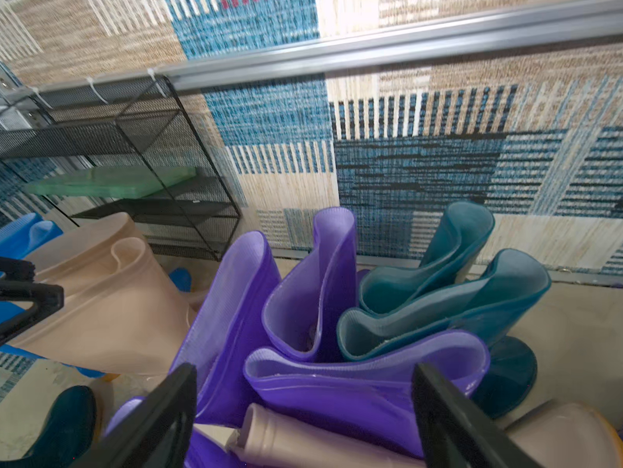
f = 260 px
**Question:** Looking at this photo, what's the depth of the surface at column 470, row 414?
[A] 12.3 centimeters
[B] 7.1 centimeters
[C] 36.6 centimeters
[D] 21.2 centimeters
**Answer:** B

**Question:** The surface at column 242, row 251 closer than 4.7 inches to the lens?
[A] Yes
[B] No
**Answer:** B

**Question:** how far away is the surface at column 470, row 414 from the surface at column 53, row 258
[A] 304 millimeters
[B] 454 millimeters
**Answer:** B

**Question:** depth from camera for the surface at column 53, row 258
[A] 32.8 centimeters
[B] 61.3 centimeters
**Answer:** A

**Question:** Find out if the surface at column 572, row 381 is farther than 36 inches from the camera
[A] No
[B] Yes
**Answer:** A

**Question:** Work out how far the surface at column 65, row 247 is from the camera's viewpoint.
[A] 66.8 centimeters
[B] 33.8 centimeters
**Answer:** B

